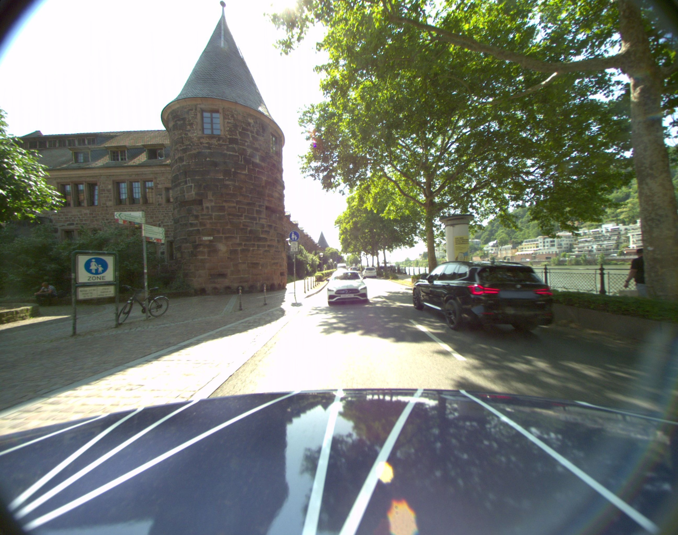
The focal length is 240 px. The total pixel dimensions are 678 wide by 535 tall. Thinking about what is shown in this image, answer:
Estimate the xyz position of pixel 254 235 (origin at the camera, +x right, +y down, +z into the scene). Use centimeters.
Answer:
(-541, -219, 1494)

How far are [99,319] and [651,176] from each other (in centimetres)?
1613

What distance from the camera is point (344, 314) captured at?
8.60 meters

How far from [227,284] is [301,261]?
67.4ft

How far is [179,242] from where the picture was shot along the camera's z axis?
48.1 feet

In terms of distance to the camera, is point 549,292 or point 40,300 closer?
point 549,292

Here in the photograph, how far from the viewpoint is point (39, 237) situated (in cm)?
1379

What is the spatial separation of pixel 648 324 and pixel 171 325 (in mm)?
11557

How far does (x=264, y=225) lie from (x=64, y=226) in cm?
1553

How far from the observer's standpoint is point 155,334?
21.0 ft

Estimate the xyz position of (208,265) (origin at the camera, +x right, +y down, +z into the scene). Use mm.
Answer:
(-7762, -306, 14063)

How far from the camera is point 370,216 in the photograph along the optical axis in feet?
123

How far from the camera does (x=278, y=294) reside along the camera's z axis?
15027mm

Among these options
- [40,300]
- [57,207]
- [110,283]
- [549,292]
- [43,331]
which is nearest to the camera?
[549,292]

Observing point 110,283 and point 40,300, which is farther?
point 40,300

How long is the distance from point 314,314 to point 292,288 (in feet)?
36.3

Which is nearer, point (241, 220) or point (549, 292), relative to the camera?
point (549, 292)

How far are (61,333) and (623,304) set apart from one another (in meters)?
14.3

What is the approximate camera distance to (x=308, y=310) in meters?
9.95

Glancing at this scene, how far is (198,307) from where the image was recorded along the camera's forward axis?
35.8 ft

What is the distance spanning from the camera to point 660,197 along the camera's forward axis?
4.87 m

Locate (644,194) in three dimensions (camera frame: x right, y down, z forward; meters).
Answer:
(6.47, -1.60, 5.07)

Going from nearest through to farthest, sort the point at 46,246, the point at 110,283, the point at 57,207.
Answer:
the point at 110,283 < the point at 57,207 < the point at 46,246
